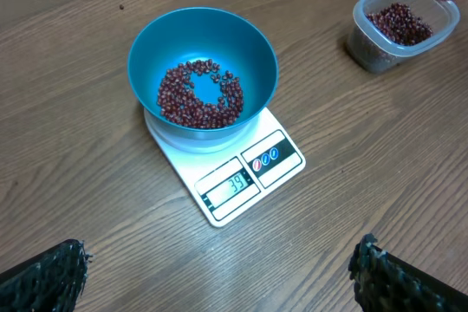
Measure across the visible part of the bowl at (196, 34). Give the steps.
Actual size: about 16.2 cm
Opposite edges: (153, 20), (252, 118)
Apparent size = sqrt((252 - 153)^2 + (118 - 20)^2) = 139 px
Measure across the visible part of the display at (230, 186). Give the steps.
Actual size: about 5.0 cm
Opposite edges: (211, 200), (244, 178)
Apparent size = sqrt((244 - 211)^2 + (200 - 178)^2) = 40 px
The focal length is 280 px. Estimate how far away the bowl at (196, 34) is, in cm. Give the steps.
Distance from the camera = focal length * actual size / apparent size = 280 * 16.2 / 139 = 32.6 cm
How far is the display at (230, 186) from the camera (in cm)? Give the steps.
Distance from the camera = focal length * actual size / apparent size = 280 * 5.0 / 40 = 35.0 cm
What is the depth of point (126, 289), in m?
0.315
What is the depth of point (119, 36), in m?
0.440
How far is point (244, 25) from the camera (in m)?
0.340
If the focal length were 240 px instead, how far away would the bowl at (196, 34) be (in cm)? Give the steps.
Distance from the camera = focal length * actual size / apparent size = 240 * 16.2 / 139 = 28.0 cm
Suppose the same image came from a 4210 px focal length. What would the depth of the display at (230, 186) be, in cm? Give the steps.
Distance from the camera = focal length * actual size / apparent size = 4210 * 5.0 / 40 = 526.2 cm
